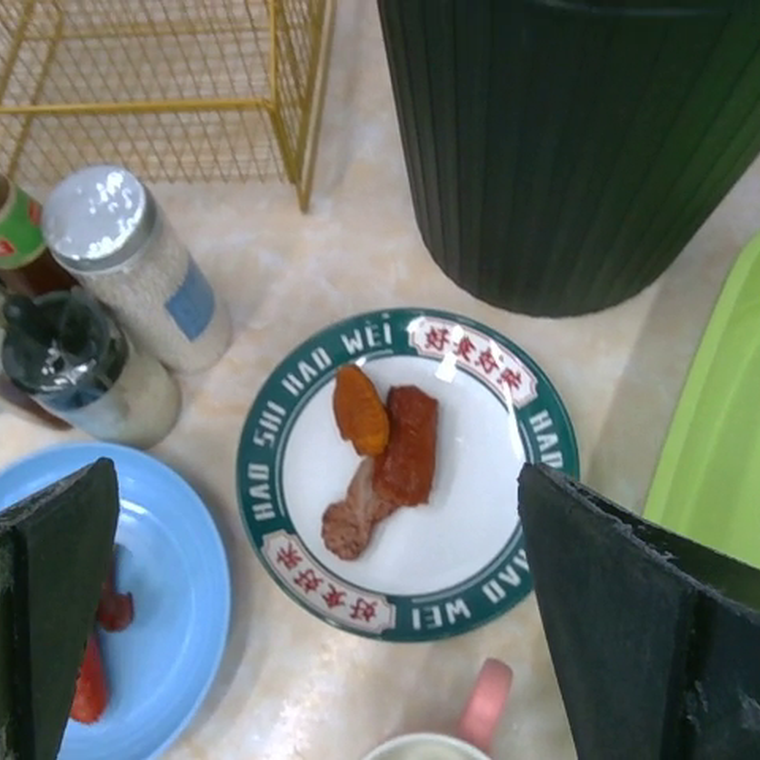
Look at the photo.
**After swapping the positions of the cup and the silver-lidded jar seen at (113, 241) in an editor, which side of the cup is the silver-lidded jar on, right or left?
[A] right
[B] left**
[A]

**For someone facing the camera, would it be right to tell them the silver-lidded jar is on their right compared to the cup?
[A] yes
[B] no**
[A]

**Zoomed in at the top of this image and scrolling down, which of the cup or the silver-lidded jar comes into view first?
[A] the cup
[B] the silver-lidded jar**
[B]

